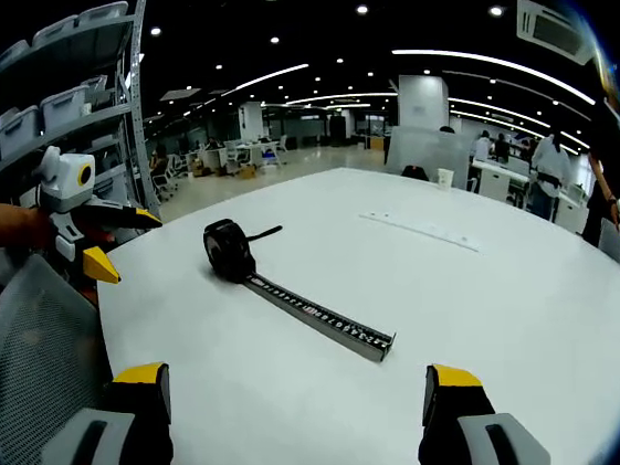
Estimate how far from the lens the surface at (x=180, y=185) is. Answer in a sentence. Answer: It's about 443.2 cm away.
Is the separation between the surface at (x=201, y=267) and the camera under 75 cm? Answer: yes
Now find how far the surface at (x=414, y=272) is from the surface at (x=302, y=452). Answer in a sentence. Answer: It's about 29.6 cm.
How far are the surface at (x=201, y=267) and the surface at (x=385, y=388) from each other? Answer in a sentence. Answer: That's roughly 34.2 cm.
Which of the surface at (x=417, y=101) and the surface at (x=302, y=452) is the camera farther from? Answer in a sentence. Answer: The surface at (x=417, y=101) lies farther out.
